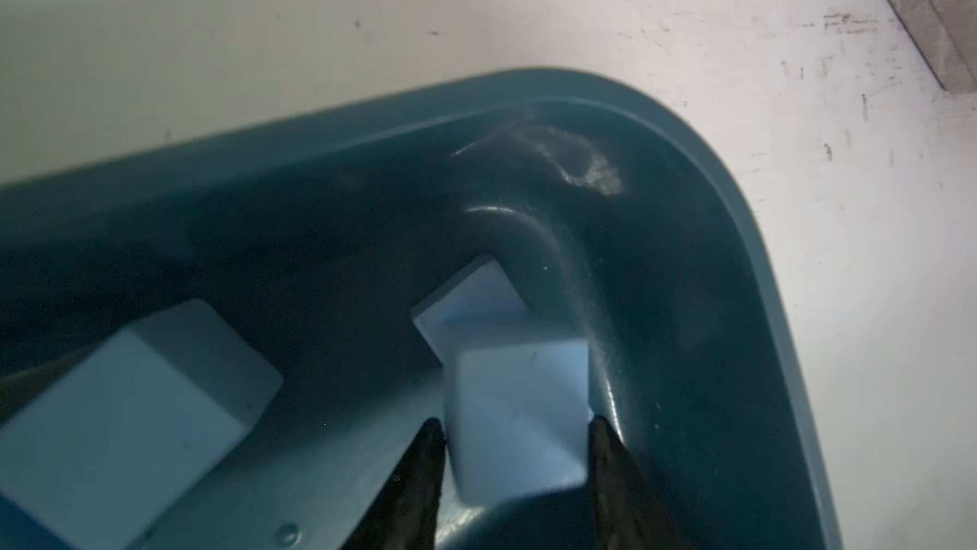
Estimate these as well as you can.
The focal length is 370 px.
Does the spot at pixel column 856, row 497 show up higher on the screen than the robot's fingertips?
No.
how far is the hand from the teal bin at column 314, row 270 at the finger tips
About 0.070 m from the teal bin at column 314, row 270.
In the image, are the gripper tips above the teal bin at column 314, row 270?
No.
